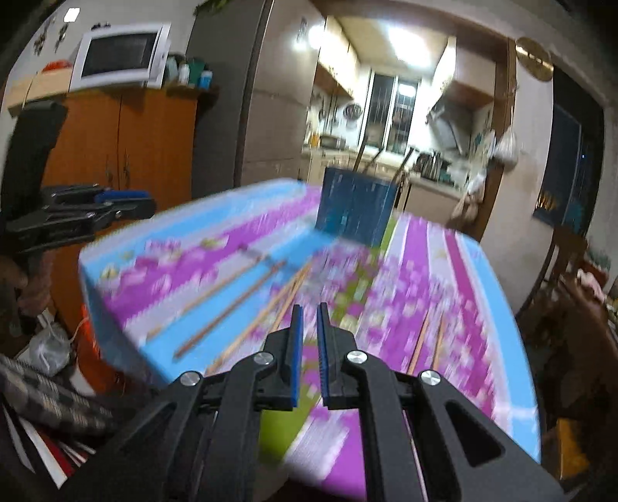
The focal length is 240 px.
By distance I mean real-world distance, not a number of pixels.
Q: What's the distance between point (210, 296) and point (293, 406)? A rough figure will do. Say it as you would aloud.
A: ten inches
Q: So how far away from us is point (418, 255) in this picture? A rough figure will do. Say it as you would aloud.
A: nineteen inches
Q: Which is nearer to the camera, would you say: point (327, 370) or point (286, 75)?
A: point (327, 370)
